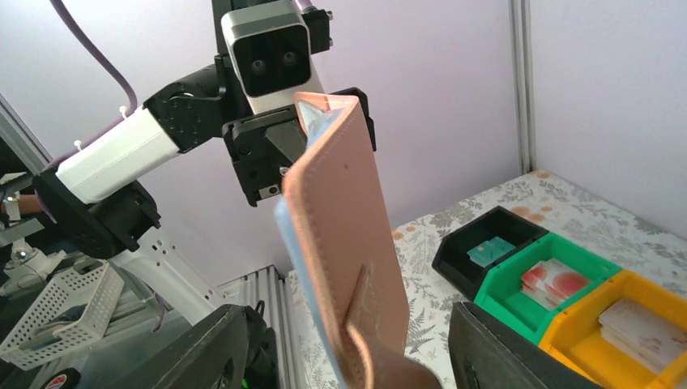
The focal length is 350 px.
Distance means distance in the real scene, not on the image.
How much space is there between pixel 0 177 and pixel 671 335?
46.91 inches

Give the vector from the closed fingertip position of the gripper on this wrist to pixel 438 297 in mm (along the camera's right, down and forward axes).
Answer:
(176, 155, 563)

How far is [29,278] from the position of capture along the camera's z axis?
1.153m

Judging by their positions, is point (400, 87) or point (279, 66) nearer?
point (279, 66)

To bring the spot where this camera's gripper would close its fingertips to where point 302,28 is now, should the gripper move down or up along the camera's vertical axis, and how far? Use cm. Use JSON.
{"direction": "up", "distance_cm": 12.2}

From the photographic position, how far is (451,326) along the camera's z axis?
0.098 m

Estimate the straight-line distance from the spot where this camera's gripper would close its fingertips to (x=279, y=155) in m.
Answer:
0.140

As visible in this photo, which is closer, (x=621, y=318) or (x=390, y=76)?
(x=621, y=318)

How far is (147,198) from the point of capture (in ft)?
1.587

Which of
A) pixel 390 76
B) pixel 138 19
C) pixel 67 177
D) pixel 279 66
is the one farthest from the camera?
pixel 390 76

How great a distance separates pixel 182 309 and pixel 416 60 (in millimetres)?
651

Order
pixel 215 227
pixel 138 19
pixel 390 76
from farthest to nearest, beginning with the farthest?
pixel 215 227, pixel 390 76, pixel 138 19

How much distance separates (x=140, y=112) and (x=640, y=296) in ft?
2.178

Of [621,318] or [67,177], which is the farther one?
[621,318]

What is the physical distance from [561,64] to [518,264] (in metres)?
0.440

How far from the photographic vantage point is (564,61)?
70.5cm

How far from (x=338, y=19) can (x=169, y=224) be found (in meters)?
0.568

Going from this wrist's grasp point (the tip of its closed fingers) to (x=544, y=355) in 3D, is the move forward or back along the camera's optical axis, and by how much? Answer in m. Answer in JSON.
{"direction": "back", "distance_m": 0.033}

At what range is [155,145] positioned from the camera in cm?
34.1

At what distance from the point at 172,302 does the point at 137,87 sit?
1.347ft

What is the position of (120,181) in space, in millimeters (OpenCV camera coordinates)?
(-251, -17, 385)

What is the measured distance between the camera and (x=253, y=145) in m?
0.219

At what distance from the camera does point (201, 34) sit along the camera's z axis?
63.1 cm

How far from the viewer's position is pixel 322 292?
0.074 meters

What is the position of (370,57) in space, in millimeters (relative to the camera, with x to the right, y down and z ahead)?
(53, -292, 723)

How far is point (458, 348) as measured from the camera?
0.091 meters

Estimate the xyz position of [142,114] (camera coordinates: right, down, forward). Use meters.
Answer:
(-0.189, -0.077, 0.321)
